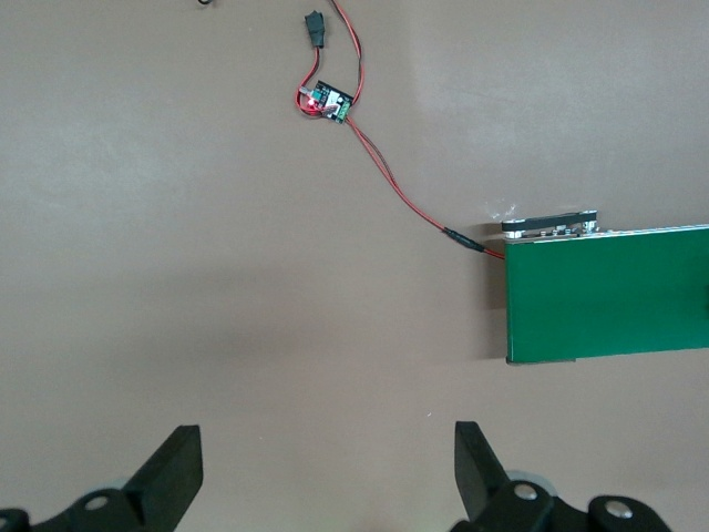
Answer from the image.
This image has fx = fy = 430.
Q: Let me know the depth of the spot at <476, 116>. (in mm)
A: 538 mm
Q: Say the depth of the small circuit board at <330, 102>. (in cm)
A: 52.8 cm
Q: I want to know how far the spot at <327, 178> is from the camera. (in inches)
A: 21.9 in
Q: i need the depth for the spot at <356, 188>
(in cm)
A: 55.8 cm
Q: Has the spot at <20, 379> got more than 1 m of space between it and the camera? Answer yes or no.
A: no
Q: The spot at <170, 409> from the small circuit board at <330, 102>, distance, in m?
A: 0.487 m
